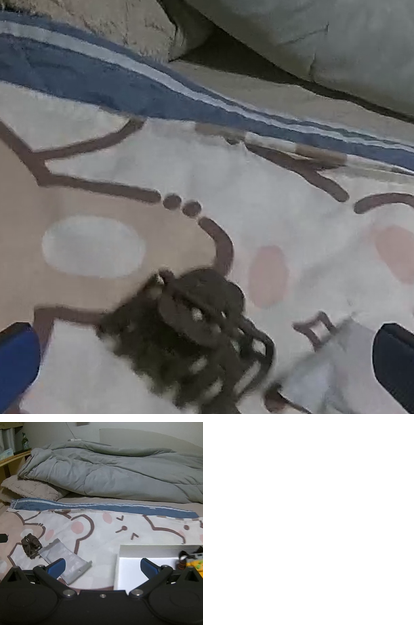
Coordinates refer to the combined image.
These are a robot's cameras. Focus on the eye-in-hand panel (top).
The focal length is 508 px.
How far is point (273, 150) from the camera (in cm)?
38.8
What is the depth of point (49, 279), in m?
0.289
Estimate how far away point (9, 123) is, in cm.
35.7
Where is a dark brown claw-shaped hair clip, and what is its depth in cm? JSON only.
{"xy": [191, 343], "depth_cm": 24.4}
